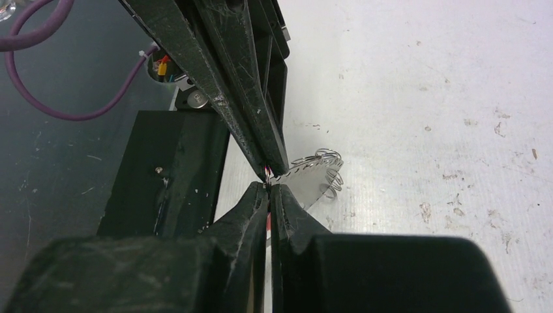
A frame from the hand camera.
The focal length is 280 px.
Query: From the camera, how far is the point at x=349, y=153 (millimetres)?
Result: 332 mm
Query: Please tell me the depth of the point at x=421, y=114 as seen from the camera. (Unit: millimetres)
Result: 342 mm
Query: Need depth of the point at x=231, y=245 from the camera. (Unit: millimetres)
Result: 71 mm
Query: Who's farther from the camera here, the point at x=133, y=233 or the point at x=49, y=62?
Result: the point at x=49, y=62
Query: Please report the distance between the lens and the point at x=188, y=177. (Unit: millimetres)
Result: 343 mm
